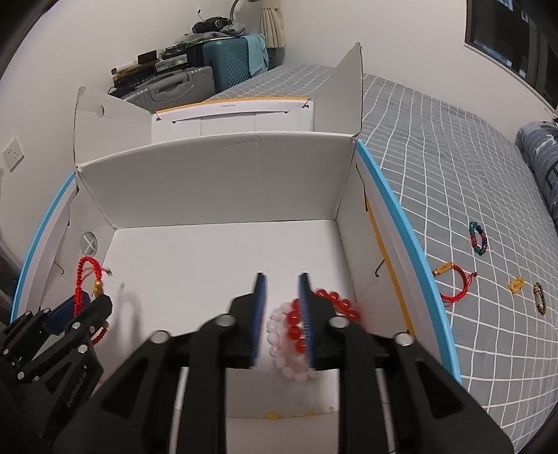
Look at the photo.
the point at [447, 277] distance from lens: 0.216 metres.
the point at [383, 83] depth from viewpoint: 0.783 metres.
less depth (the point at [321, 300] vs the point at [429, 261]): The point at [321, 300].
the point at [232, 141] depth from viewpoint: 0.183 metres.
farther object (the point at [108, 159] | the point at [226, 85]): The point at [226, 85].
